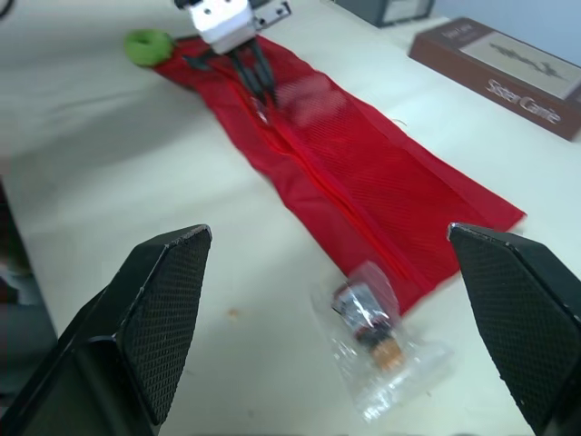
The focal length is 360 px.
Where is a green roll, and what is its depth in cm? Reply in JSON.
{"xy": [142, 43], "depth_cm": 45.5}
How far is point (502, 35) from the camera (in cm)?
57.2
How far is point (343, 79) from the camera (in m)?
0.488
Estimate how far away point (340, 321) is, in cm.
26.2
